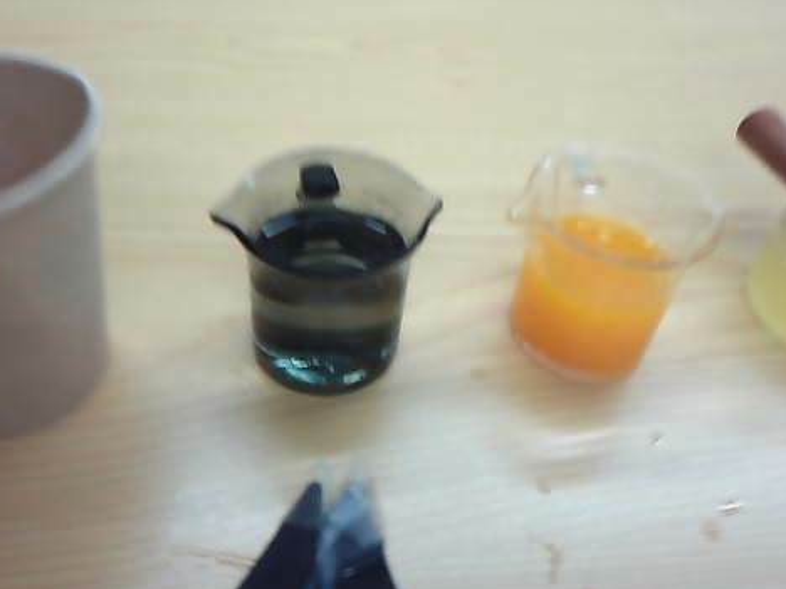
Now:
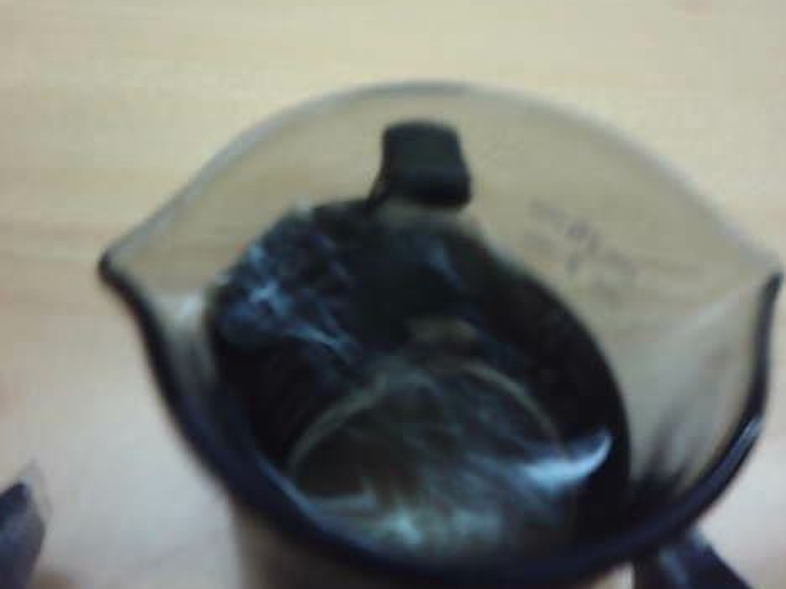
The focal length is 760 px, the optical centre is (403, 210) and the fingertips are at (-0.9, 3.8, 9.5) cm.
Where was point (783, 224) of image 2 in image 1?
[487, 197]
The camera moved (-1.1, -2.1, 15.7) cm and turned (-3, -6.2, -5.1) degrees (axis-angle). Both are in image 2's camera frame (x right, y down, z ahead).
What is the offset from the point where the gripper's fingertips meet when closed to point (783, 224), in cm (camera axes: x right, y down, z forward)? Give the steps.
Same point in image 1: (487, 197)
Lens distortion: small
Corrected for the turn = (487, 197) rotated by (3, 6.2, 5.1) degrees = (574, 168)
Parallax in x = 574 - 783 = -209 px
Pixels from centre = 574 - 403 = 171 px
Depth = (focal length * move right - pixels from centre * move ahead) / parallax = (760 * (-1.1) - 171 * 15.7) / (-209) = (-836 - 2684.7) / (-209) = -3520.7 / (-209) = 16.8 cm
Right of the camera = (x - centre x) * depth / focal length = (783 - 403) * 16.8 / 760 = 8.4 cm
Down from the camera = (y - centre y) * depth / focal length = (224 - 210) * 16.8 / 760 = 0.3 cm
From the fingertips = (right, down, depth) - fingertips = (8.4, 0.3, 16.8) - (-0.9, 3.8, 9.5) = (9.3, -3.5, 7.3) cm
Between the fingers? no
